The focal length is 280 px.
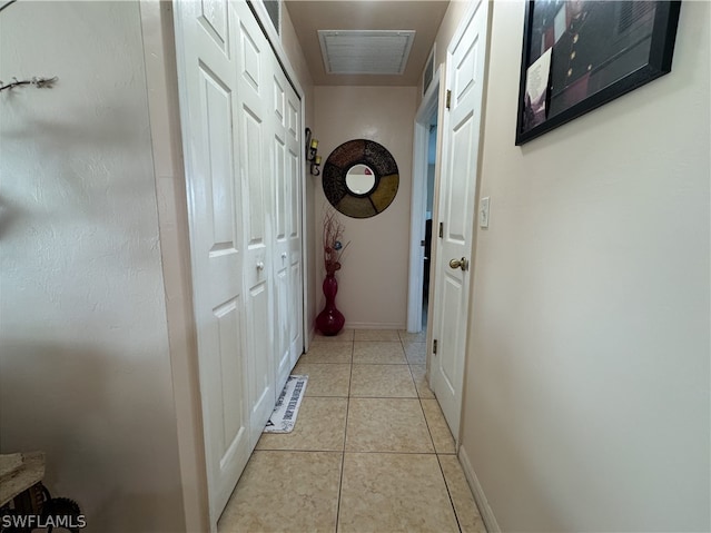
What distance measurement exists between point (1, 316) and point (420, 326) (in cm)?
279

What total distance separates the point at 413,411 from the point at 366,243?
1.66m

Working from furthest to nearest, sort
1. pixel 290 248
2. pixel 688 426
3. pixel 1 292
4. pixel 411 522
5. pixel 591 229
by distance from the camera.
pixel 290 248
pixel 411 522
pixel 1 292
pixel 591 229
pixel 688 426

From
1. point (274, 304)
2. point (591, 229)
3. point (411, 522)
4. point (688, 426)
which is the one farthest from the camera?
point (274, 304)

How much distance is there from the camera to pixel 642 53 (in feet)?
1.55

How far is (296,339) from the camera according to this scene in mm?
2218

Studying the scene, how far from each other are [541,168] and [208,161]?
990 millimetres

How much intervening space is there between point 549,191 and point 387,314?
239 centimetres

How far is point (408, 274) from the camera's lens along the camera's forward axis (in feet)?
9.48

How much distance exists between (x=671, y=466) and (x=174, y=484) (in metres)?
1.13

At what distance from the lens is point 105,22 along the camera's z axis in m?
0.66

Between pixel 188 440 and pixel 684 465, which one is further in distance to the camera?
pixel 188 440

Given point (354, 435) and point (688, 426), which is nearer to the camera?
point (688, 426)

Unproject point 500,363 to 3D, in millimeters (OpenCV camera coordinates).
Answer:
(501, 336, 986)

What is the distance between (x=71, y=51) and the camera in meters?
0.68

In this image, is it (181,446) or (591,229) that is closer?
(591,229)

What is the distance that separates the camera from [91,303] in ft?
2.48

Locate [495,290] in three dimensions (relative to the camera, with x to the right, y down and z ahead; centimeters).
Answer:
(51, 9, 104)

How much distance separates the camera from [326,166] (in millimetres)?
2793

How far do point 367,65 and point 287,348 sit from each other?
2326mm

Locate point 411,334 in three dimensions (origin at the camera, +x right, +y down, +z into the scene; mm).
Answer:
(568, 695, 2907)

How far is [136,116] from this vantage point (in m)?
0.69

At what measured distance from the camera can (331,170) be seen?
9.15ft
